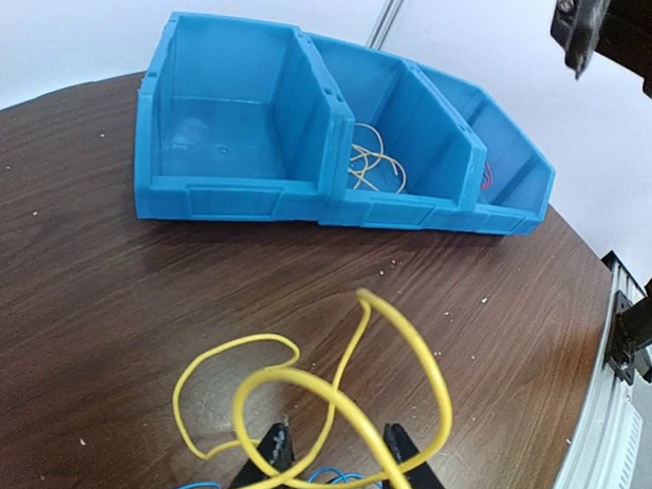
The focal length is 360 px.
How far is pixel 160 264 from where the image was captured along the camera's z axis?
260mm

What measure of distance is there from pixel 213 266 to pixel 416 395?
0.19 metres

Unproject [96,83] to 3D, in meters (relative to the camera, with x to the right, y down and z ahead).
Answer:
(-0.309, -0.218, 0.379)

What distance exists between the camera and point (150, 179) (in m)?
0.23

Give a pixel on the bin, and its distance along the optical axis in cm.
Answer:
(240, 194), 26.2 cm

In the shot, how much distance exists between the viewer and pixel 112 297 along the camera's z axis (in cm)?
22.9

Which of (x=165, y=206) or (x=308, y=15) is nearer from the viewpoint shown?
(x=165, y=206)

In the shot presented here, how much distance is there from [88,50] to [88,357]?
418 millimetres

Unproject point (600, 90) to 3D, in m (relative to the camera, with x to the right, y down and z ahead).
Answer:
(0.499, -0.288, 0.475)

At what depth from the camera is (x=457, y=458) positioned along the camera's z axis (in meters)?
0.23

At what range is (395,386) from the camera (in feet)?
0.85

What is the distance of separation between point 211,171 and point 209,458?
0.842 feet

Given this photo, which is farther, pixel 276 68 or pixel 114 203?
pixel 276 68

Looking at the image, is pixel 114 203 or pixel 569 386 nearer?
pixel 114 203

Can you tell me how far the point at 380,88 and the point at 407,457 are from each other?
0.47 metres

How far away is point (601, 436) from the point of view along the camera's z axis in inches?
11.08

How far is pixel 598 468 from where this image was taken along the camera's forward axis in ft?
0.83

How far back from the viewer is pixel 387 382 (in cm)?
26.0

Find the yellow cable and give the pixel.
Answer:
[340,398]
